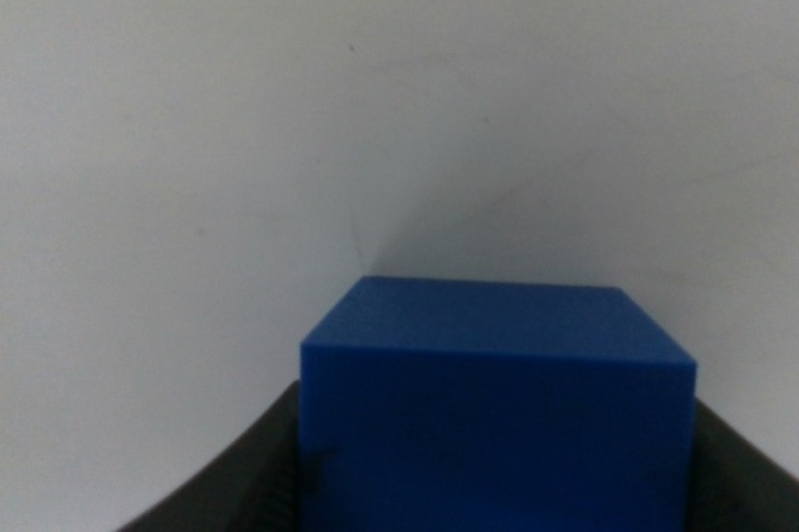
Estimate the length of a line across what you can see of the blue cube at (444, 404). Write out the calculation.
True span ≈ 5.2 cm
Edges: (300, 404), (693, 404)
Apparent span = 693 - 300 = 393 px
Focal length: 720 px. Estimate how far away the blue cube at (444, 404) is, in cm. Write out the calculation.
Distance from the camera = focal length * true span / apparent span = 720 * 5.2 / 393 = 9.5 cm
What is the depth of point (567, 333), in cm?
10.6
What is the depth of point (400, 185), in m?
0.143
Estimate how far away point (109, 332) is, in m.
0.149
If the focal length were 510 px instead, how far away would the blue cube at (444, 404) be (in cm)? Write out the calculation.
Distance from the camera = focal length * true span / apparent span = 510 * 5.2 / 393 = 6.7 cm
